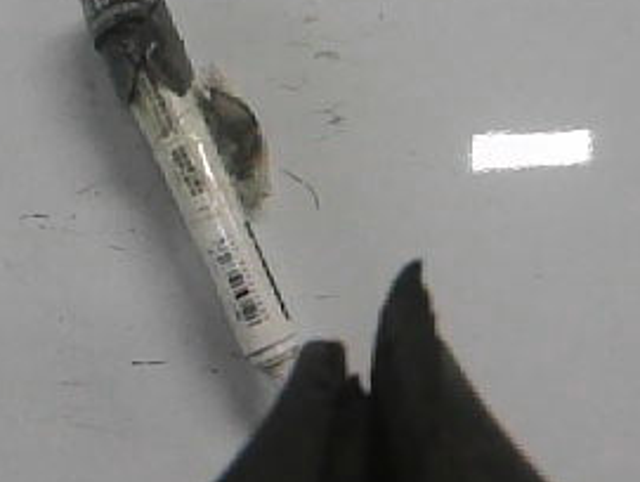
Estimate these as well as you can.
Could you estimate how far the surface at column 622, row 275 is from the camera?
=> 31.5 cm
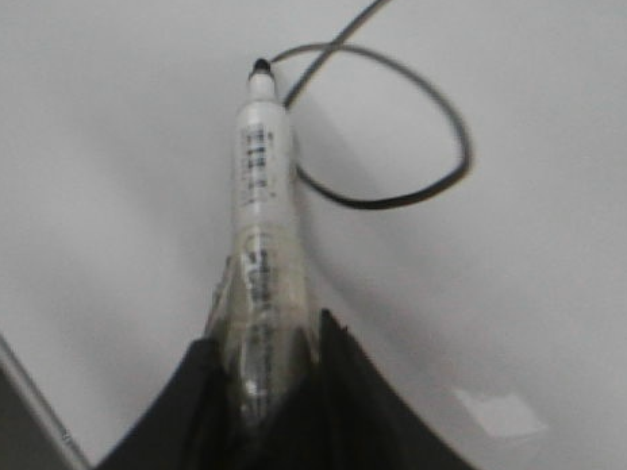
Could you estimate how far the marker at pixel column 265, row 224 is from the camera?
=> 13.2 cm
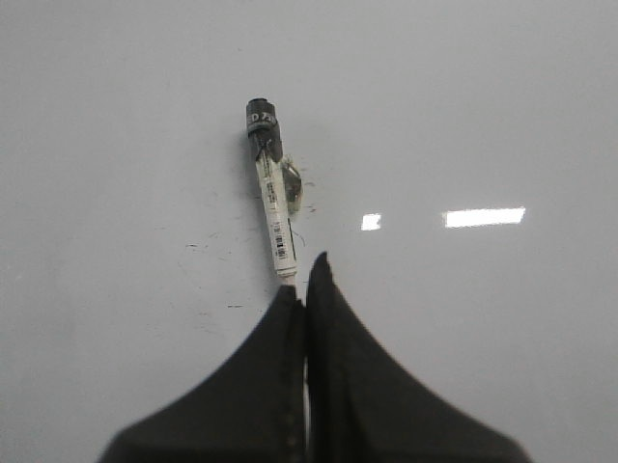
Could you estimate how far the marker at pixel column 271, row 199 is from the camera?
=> 30.4 cm
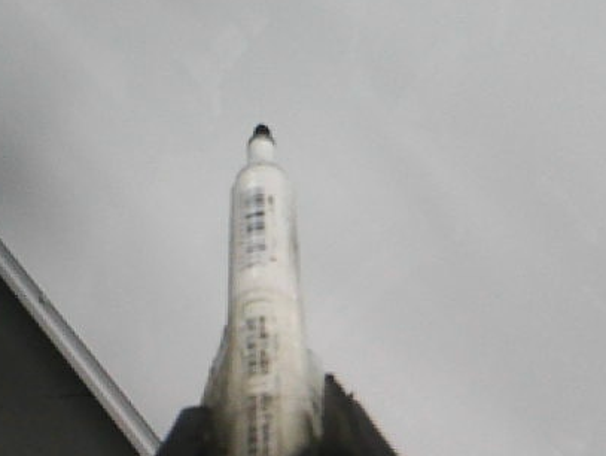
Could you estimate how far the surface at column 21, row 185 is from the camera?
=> 44.5 cm
